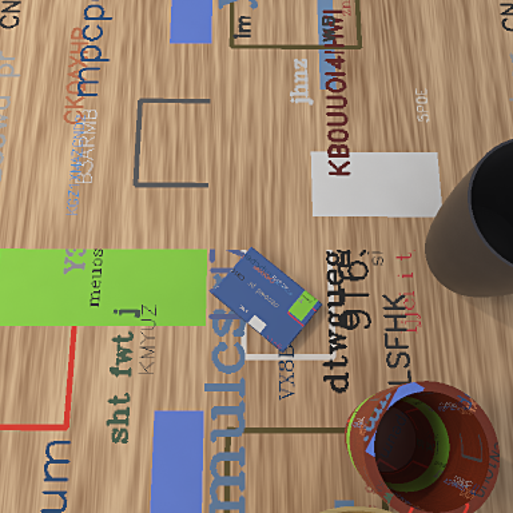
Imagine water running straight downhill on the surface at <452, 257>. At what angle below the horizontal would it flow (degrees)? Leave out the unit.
87
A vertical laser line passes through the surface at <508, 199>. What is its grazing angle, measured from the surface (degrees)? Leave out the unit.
7
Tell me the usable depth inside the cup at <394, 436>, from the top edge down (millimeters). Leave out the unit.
78
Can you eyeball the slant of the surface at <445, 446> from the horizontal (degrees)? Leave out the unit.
85
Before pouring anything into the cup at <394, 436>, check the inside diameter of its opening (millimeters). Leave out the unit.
46
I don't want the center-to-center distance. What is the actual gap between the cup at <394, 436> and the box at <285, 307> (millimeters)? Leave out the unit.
48
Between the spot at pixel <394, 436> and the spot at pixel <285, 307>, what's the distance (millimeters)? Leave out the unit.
90
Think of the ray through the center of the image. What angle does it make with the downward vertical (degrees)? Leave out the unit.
15
